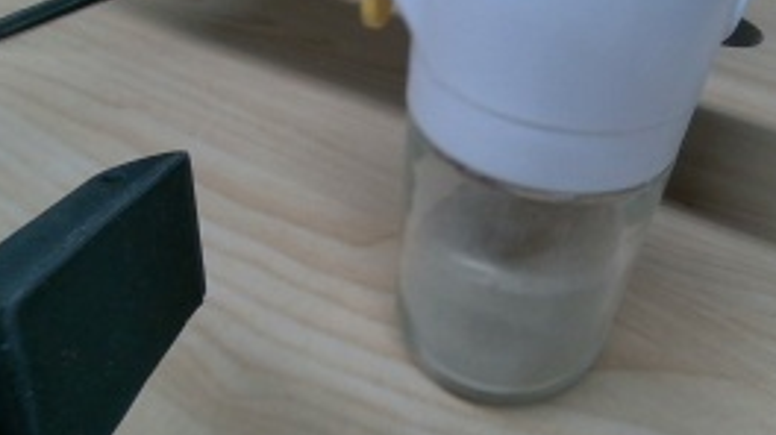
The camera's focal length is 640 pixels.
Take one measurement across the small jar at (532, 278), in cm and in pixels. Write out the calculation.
True size ~ 3.8 cm
Opposite edges: (405, 255), (621, 294)
Size in the image = sqrt((621 - 405)**2 + (294 - 255)**2) = 219 px
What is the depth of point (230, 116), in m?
0.183
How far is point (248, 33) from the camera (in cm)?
22.2
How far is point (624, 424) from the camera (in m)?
0.119
